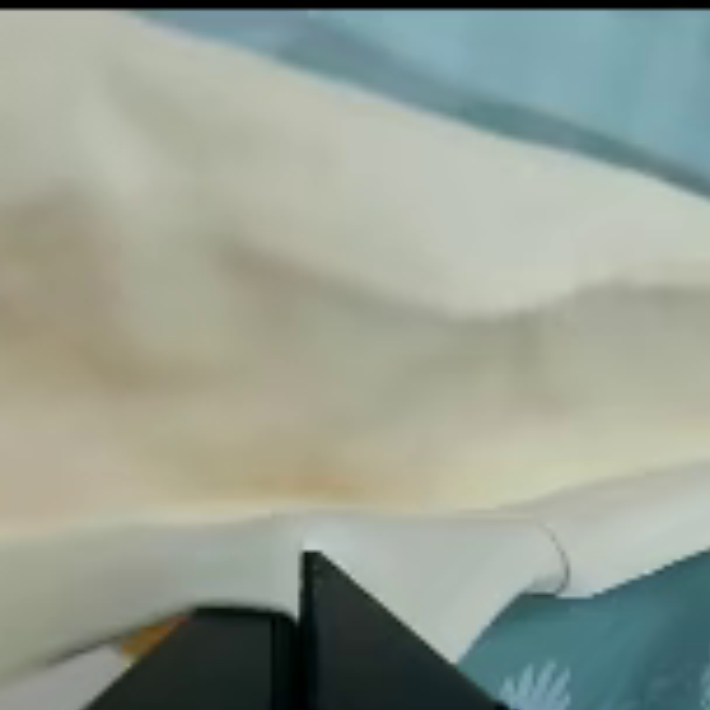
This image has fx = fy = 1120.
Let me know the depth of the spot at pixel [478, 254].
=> Around 37.9 cm.
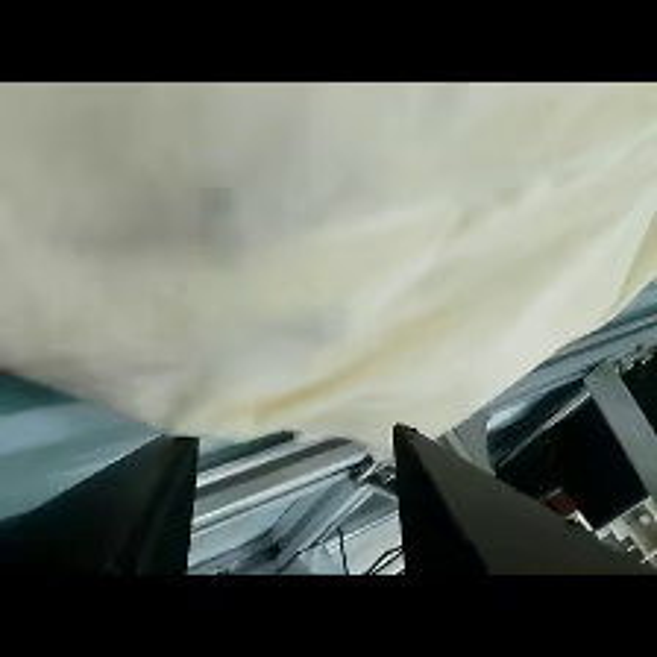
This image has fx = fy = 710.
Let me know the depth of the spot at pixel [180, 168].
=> Around 11.0 cm.
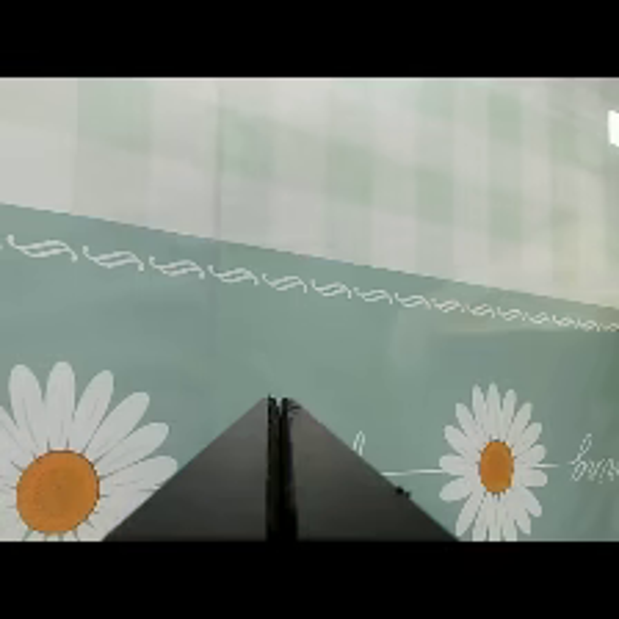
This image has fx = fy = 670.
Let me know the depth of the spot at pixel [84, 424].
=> Around 31.5 cm.
